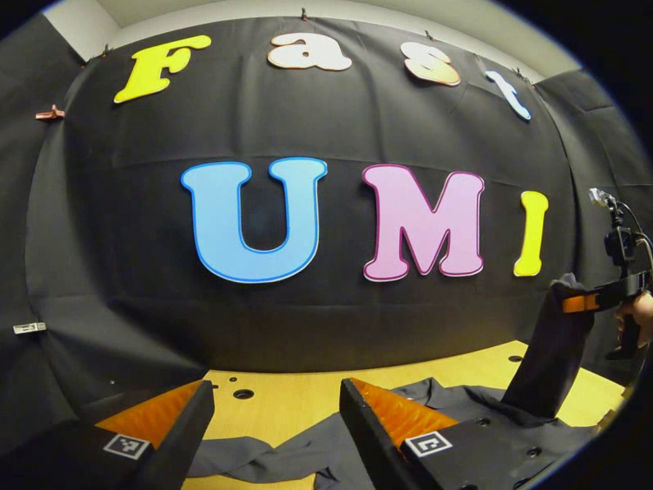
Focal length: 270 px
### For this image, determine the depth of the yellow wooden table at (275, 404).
19.8 inches

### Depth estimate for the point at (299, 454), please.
12.8 inches

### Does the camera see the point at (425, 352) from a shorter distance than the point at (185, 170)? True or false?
false

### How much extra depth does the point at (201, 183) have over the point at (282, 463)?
9.8 inches

